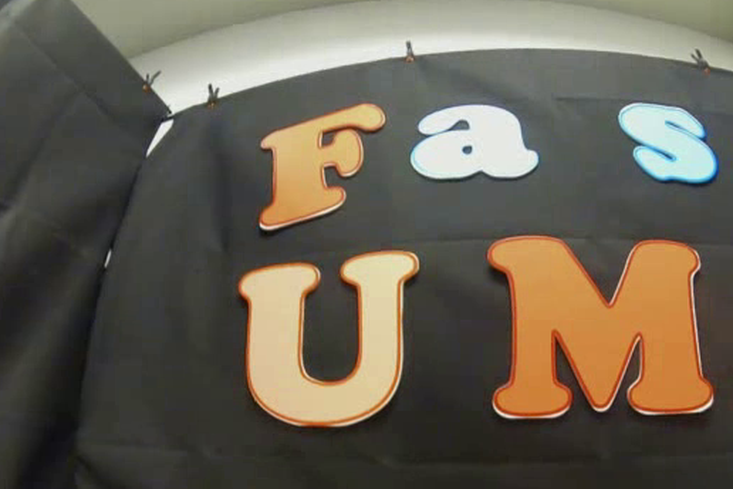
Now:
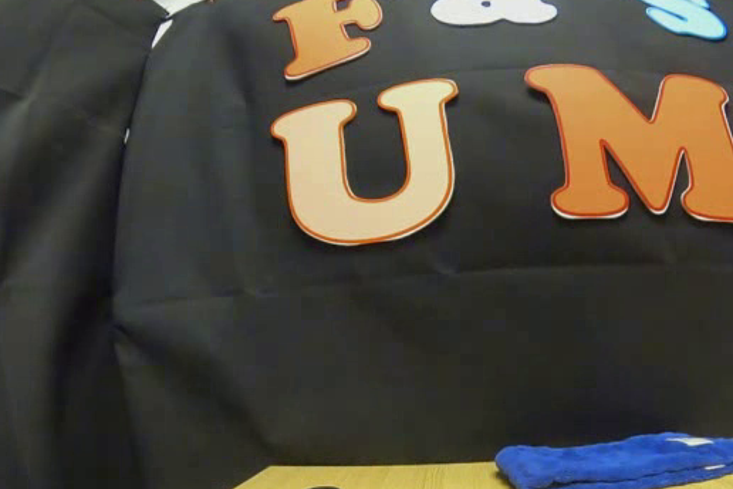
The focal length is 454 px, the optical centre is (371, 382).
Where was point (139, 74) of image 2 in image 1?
[128, 188]
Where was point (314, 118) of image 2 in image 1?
[280, 281]
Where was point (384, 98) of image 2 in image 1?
[347, 269]
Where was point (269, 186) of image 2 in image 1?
[231, 348]
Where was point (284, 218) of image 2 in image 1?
[241, 385]
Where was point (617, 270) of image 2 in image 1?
[551, 462]
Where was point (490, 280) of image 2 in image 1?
[425, 468]
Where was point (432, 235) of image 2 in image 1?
[376, 425]
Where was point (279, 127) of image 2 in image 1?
[246, 285]
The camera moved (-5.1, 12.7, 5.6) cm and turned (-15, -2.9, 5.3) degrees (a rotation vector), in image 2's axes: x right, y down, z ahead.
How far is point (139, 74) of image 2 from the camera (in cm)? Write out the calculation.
In image 1: (128, 188)
Lens distortion: too large to triangulate
Depth ≈ 66.3 cm
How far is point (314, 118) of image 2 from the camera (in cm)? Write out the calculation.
In image 1: (280, 281)
Lens distortion: too large to triangulate
Depth ≈ 64.6 cm
